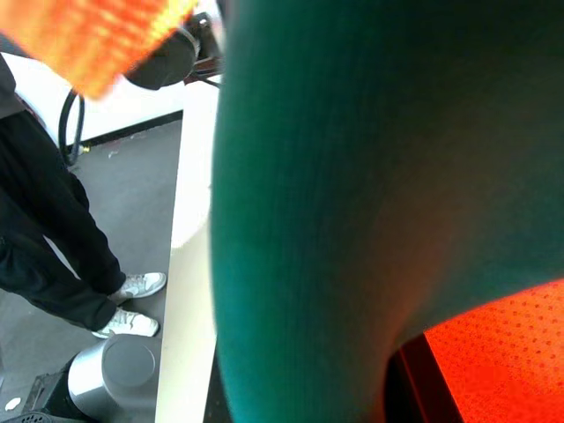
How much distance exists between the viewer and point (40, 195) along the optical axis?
822 mm

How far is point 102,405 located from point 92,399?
0.45 inches

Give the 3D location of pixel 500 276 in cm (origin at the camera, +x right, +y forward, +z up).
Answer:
(4.6, 7.1, -1.3)

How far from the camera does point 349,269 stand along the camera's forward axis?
0.176 feet

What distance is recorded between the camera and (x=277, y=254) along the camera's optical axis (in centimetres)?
5.1

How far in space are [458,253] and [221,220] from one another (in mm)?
45

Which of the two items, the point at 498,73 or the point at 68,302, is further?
the point at 68,302

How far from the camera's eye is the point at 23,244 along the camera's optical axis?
795 mm

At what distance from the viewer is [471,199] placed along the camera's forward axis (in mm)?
59

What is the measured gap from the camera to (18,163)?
2.546 feet

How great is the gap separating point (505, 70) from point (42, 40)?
86mm

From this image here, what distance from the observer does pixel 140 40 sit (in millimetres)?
81

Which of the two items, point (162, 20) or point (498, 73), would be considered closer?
point (498, 73)

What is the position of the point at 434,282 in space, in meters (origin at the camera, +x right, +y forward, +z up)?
(0.029, 0.065, -0.013)

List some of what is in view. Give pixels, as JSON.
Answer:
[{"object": "person", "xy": [43, 237]}]

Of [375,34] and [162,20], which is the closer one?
[375,34]

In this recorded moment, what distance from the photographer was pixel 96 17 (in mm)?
75
